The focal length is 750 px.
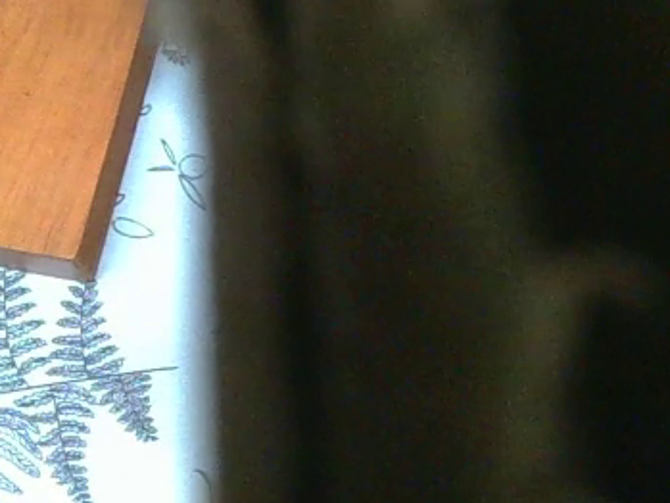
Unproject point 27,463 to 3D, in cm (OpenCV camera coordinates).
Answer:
(-6.6, 4.6, 15.8)

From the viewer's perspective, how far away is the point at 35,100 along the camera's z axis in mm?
164

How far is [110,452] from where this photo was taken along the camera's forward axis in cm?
16.0

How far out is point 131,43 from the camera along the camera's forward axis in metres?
0.17

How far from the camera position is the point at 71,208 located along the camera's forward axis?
15.7 cm

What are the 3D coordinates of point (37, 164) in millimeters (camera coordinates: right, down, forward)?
(-64, -19, 159)

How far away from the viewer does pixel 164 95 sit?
186 mm

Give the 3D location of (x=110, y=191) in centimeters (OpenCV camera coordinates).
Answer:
(-5.1, -1.4, 17.0)

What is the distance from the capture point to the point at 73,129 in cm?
16.2

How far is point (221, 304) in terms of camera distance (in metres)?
0.17

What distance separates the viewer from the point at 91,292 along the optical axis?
0.559 feet

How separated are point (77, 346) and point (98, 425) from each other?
0.060ft

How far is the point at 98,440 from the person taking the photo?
16.1 cm
